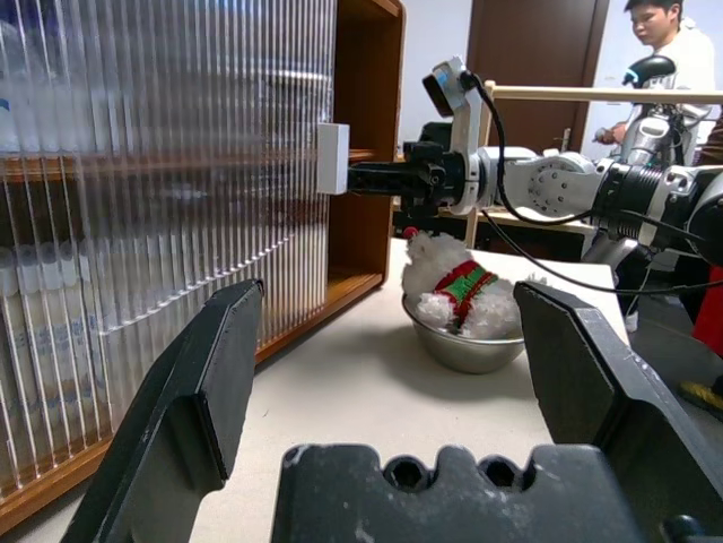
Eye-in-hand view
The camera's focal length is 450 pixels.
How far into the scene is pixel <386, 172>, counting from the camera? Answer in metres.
0.424 m

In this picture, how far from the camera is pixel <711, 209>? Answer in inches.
12.9 in

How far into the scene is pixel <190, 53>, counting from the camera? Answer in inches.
10.1 in

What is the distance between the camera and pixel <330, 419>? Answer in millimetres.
336 mm

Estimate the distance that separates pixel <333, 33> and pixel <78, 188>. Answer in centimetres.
26.2 cm

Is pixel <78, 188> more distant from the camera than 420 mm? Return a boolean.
false

